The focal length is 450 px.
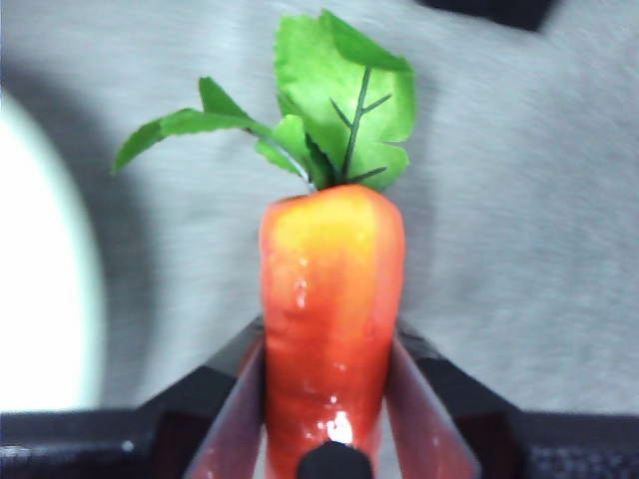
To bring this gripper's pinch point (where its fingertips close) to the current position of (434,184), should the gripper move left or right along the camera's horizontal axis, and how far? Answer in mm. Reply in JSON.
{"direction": "right", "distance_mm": 36}

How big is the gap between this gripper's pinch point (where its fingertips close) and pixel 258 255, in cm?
3.7

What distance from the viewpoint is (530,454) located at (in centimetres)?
6.9

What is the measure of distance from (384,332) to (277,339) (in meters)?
0.026

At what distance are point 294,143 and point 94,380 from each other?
0.348ft

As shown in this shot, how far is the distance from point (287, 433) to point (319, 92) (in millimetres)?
89

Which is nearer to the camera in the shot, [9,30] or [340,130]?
[340,130]

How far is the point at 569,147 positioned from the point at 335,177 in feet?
0.269

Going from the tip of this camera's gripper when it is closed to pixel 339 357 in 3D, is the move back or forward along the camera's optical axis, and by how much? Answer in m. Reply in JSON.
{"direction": "back", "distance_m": 0.032}

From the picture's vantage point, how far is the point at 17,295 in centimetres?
15.3

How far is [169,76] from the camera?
165 millimetres

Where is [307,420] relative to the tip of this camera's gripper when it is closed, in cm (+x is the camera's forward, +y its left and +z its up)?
(-3.0, 0.5, -1.6)

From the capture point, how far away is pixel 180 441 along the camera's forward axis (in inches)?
3.15

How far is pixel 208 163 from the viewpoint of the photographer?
16.0 cm

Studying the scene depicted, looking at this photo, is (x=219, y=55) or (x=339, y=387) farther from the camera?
(x=219, y=55)

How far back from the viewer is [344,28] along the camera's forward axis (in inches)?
4.98

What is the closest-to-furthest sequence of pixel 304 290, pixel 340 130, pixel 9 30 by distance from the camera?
1. pixel 304 290
2. pixel 340 130
3. pixel 9 30

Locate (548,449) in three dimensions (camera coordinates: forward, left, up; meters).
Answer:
(0.065, -0.032, -0.030)

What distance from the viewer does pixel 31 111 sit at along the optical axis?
0.166m

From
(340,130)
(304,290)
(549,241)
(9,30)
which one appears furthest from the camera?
(9,30)

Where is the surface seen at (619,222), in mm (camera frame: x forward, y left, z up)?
(146, -94, 5)

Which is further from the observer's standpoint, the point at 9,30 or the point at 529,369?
the point at 9,30

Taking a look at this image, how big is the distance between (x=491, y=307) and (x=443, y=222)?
3.2 cm

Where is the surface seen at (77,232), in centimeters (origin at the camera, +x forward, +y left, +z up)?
(14.9, 8.2, 0.2)

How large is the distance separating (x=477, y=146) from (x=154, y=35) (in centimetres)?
12.3

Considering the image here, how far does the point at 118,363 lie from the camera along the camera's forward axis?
0.506ft

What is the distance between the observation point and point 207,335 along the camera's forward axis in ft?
0.503
